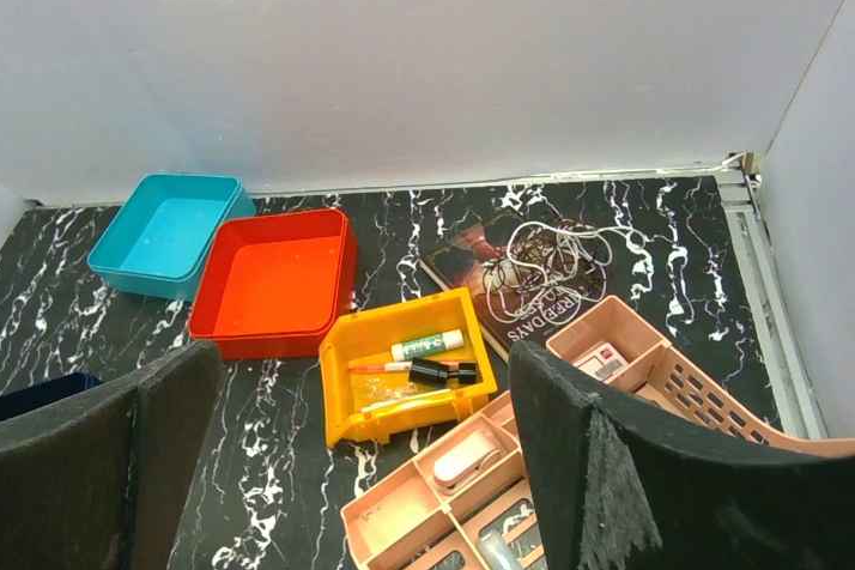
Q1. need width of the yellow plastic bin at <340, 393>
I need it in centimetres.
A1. Around 12.9 centimetres, I'd say.

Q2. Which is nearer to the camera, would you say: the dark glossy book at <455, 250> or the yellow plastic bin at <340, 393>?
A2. The yellow plastic bin, by the look of it.

